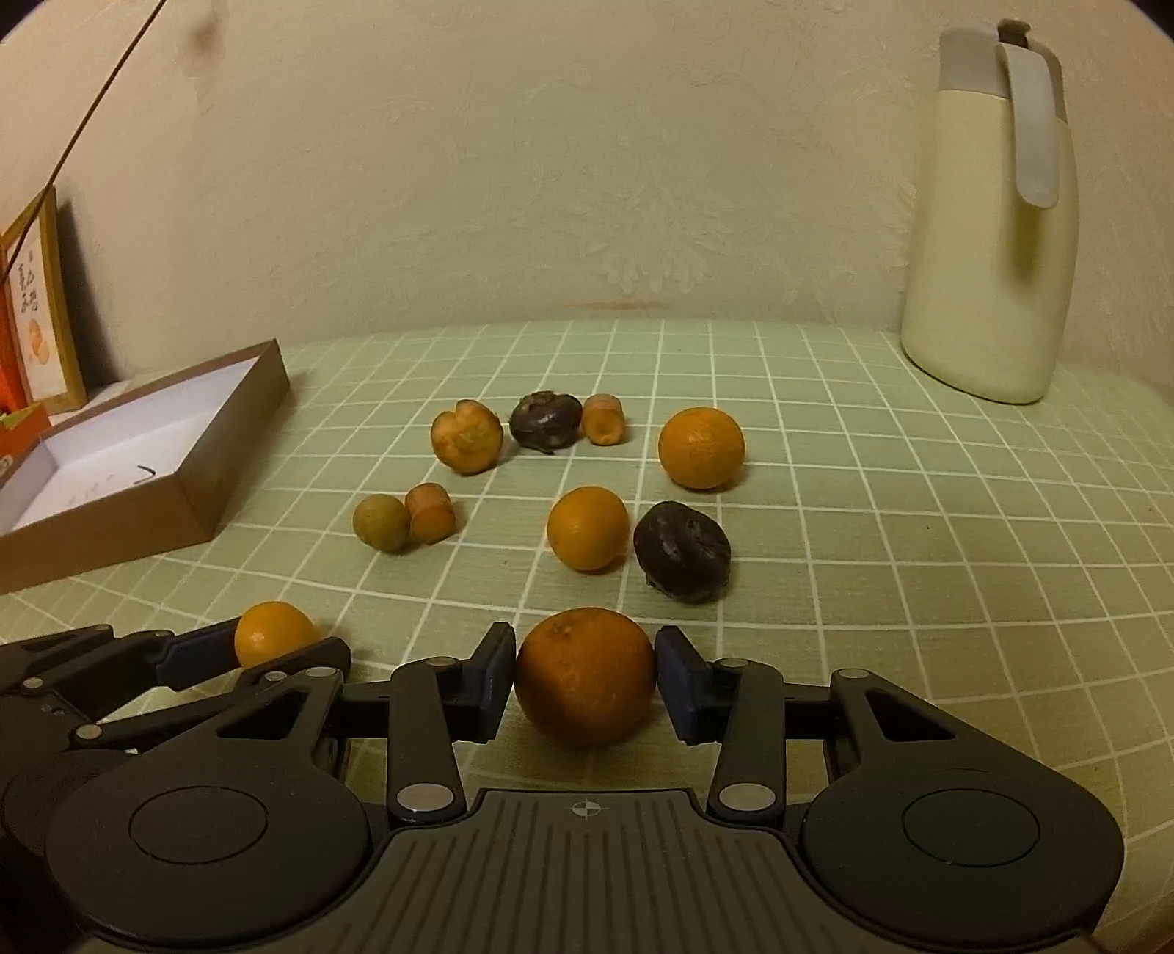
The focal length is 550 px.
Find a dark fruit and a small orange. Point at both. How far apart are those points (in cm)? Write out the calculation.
Dark fruit: pixel (682, 548), depth ~ 18.9 cm
Small orange: pixel (703, 445), depth ~ 23.4 cm
Offset in the image plane ~ 4.4 cm
Depth offset = 23.4 - 18.9 = 4.5 cm
Total distance = sqrt(offset in the image plane**2 + depth offset**2) = sqrt(4.4**2 + 4.5**2) = 6.3 cm
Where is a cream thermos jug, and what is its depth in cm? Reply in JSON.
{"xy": [992, 253], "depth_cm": 25.0}
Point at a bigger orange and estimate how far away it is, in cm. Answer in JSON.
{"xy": [585, 674], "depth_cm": 12.1}
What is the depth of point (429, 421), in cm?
32.9
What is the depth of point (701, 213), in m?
0.40
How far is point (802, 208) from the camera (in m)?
0.38
